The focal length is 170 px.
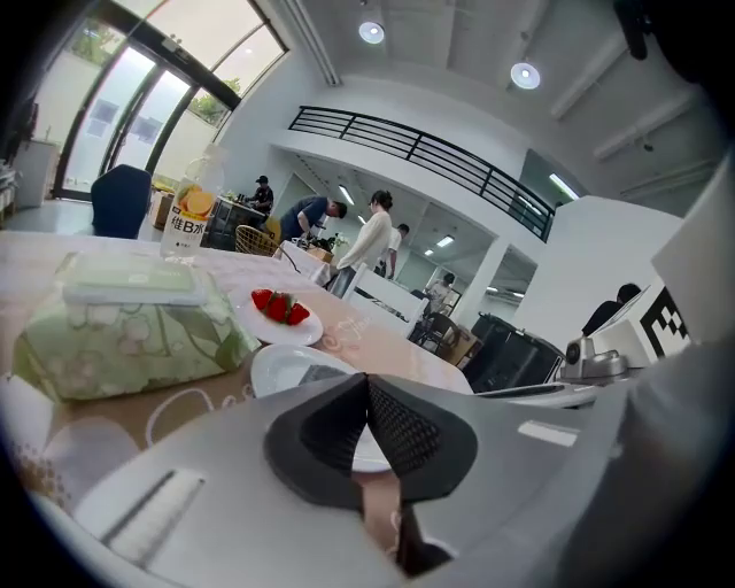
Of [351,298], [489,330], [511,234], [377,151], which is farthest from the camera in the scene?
[377,151]

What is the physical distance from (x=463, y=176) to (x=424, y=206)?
3.108 ft

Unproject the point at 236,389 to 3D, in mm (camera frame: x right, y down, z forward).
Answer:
(-111, 84, 115)

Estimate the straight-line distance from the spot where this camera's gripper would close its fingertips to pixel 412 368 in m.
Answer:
0.254

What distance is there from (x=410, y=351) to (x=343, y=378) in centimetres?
34.3

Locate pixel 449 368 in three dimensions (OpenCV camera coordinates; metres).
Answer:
(0.223, 0.208, 0.420)

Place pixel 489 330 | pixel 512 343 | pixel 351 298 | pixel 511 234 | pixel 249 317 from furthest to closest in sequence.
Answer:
pixel 511 234 → pixel 489 330 → pixel 512 343 → pixel 351 298 → pixel 249 317

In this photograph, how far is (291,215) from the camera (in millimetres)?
2010

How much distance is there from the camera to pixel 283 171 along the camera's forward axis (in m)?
3.622

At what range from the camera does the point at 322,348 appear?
0.244 m

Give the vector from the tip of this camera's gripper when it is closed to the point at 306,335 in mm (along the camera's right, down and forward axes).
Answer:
(-96, 11, 127)

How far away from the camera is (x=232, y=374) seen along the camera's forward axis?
125 mm

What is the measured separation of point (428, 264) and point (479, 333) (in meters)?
2.549

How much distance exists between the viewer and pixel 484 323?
219.3 centimetres

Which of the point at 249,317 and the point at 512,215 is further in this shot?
the point at 512,215

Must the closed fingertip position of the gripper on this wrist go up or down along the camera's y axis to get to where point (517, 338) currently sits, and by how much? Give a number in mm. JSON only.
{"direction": "down", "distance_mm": 451}

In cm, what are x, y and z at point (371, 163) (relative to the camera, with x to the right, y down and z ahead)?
(8.0, -237.0, 279.3)

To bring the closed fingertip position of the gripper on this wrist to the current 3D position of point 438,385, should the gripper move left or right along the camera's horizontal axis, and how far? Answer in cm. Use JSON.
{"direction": "right", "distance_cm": 13.0}

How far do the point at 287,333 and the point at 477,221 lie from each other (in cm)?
330.5

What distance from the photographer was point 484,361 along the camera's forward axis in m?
1.789

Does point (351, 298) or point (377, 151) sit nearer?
point (351, 298)

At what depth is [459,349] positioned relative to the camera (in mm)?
2078

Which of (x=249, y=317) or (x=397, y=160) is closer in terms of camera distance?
(x=249, y=317)

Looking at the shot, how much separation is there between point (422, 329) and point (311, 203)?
2259mm

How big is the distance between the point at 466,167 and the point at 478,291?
234.2 centimetres

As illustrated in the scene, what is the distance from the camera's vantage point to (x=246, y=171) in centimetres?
272.2

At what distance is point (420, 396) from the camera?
7.0 centimetres
